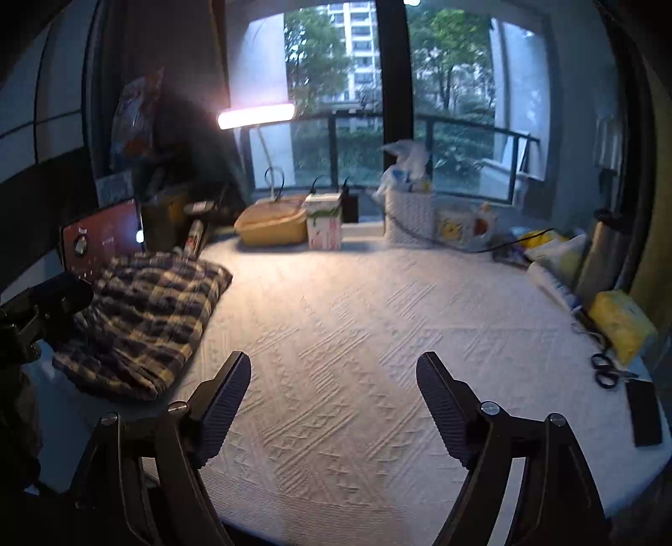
Pixel (394, 224) has a depth from the camera of 48.3 cm.
Pixel (358, 425) sits 21.2 cm from the camera.
Pixel (329, 223) has a depth from the camera of 48.6 cm.
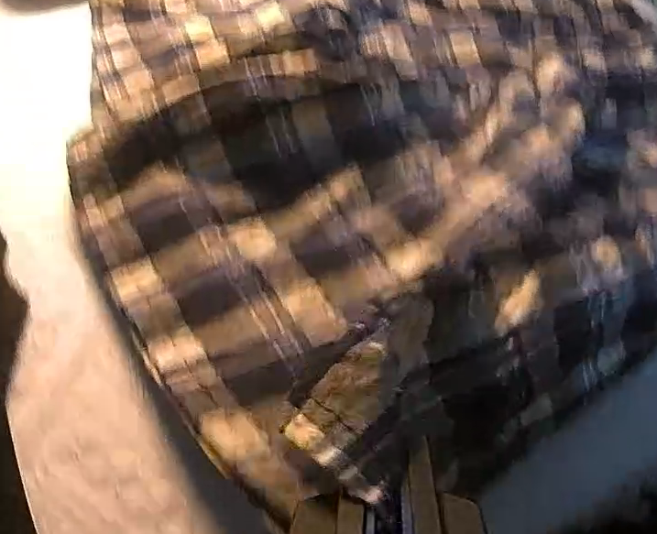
Pixel (201, 91) has a depth from the camera of 23.4 cm.
Pixel (530, 467) sits 17.5 cm from the camera.
Pixel (220, 121) has a depth from the camera of 23.1 cm.
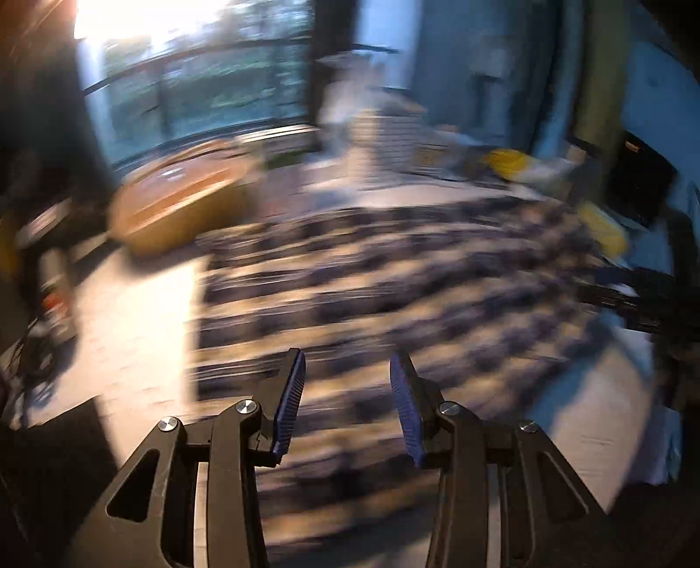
Pixel (243, 157) has a depth from the camera of 25.5 cm.
Pixel (336, 370) sits 18.2 cm from the camera.
Pixel (277, 491) has a depth from the camera of 12.0 cm.
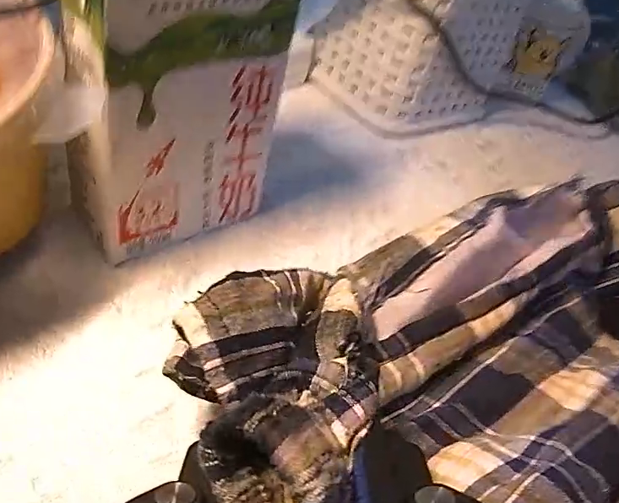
Pixel (447, 246) has a depth from the camera of 14.9 cm.
Pixel (364, 159) sits 24.6 cm from the camera.
Pixel (252, 16) has a depth from the camera of 14.0 cm.
